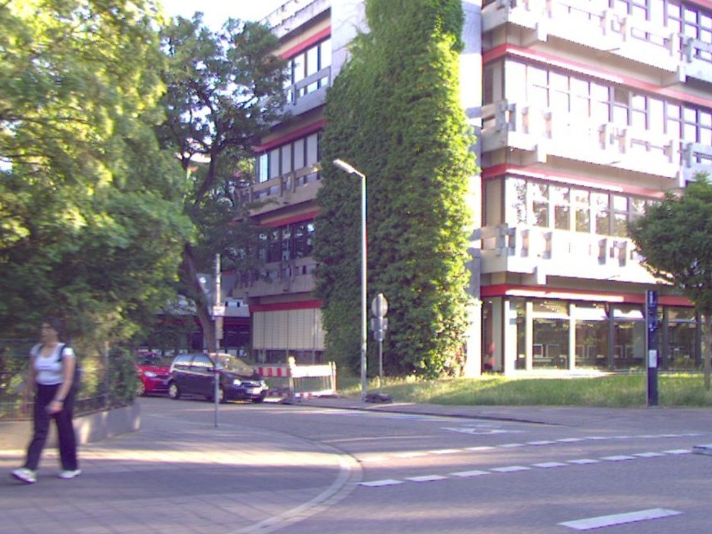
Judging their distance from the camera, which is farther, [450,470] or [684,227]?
[684,227]

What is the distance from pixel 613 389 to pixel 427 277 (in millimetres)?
7373

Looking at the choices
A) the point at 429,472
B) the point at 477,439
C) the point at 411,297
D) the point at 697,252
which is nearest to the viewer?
the point at 429,472

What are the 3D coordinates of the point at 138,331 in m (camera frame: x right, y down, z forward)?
(-3.71, 1.06, 13.34)

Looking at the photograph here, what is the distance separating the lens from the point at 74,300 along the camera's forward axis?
11089 millimetres

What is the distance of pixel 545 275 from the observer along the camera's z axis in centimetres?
3117

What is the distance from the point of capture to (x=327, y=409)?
21.2 metres

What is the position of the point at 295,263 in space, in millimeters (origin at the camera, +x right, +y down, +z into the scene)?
(-2972, -157, 39225)

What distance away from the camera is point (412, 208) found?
90.3 feet

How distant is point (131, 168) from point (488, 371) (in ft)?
63.4

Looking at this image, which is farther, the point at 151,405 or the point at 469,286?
the point at 469,286

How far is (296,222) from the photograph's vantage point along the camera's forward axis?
129 ft

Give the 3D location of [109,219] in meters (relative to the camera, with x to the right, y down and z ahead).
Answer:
(-3.68, -0.69, 11.70)

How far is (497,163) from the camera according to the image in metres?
30.2

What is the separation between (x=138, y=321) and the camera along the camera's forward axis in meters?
13.4

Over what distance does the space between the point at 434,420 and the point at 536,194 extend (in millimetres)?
16035

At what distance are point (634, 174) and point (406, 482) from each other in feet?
93.3

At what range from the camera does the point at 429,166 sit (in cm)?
2783

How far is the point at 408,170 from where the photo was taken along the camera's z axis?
1097 inches

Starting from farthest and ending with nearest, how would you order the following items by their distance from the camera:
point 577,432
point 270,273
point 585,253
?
point 270,273 > point 585,253 > point 577,432

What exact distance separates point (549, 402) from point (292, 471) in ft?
42.9

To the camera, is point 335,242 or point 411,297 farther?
point 335,242

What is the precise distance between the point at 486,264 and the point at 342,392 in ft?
23.6
